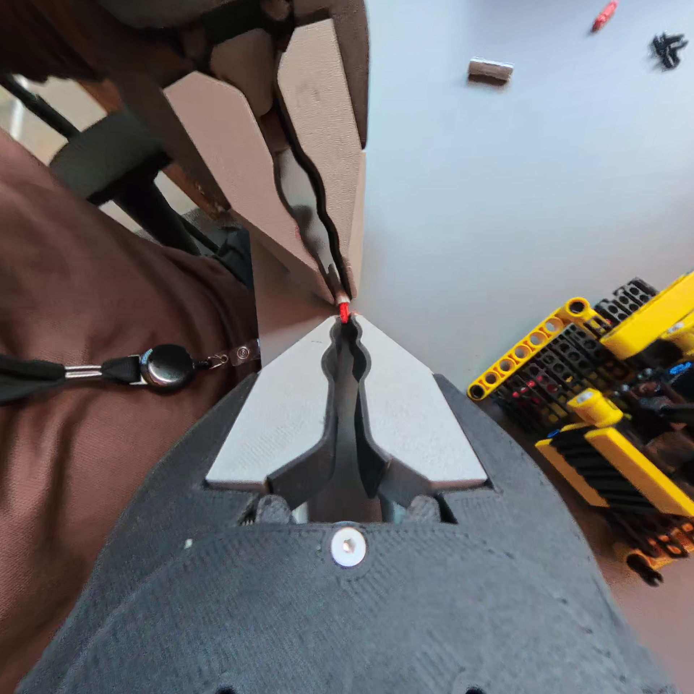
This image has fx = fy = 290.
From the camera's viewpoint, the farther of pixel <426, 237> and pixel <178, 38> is pixel <426, 237>.
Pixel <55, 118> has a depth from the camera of 55 cm.
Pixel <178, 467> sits 7 cm from the camera.
